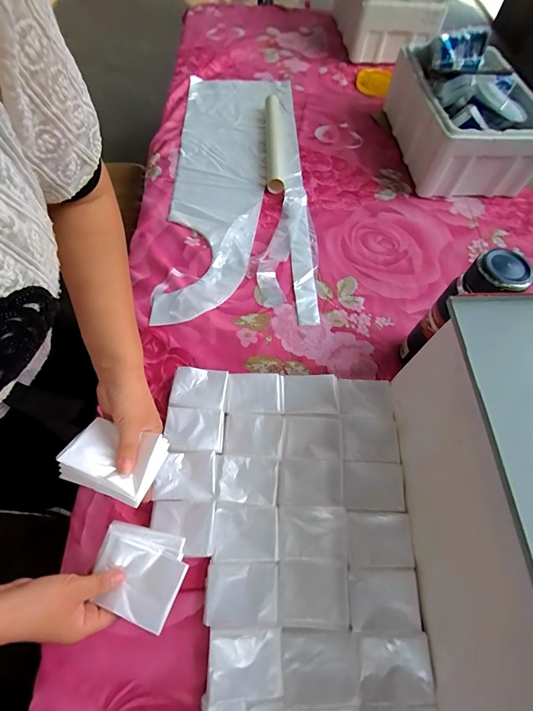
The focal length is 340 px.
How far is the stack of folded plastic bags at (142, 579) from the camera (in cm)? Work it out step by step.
Edge pixels: (157, 531), (122, 619)
Physical size ≈ 10.4 cm
Apparent size = √((157 − 122)² + (619 − 531)²) = 95 px
Distance = focal length × physical size / apparent size = 340 × 10.4 / 95 = 37.2 cm
